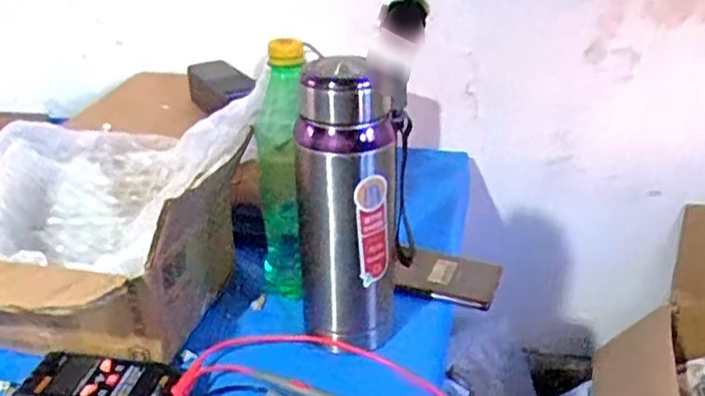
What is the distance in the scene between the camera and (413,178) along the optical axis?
0.994 m

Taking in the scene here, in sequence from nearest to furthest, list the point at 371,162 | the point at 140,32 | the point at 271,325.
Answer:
the point at 371,162 → the point at 271,325 → the point at 140,32

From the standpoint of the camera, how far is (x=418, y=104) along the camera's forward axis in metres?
1.031

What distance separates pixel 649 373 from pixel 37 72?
3.461 feet

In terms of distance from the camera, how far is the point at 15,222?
636 millimetres

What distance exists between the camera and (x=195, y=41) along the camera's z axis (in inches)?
39.64

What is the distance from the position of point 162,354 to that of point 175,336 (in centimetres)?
2.1

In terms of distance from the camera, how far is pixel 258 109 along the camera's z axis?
0.580m

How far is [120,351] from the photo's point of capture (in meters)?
0.552

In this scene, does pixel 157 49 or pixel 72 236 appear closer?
pixel 72 236

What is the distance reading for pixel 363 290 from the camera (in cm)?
55.9

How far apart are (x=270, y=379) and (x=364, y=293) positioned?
101mm

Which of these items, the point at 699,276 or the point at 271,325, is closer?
the point at 271,325

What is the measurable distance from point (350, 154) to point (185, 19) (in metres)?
0.599

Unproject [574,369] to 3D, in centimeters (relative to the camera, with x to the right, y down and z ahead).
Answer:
(33.2, 25.5, 103.5)

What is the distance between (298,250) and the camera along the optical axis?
23.78 inches

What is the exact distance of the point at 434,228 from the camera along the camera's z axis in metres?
1.089

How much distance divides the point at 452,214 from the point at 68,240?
58.5 centimetres

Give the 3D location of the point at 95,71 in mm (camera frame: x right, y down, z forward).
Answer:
(-398, -197, 1075)

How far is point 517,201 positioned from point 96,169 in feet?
2.469

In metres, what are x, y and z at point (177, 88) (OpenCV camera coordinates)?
(-0.225, -0.140, 0.889)

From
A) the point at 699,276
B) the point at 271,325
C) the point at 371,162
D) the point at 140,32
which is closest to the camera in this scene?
the point at 371,162
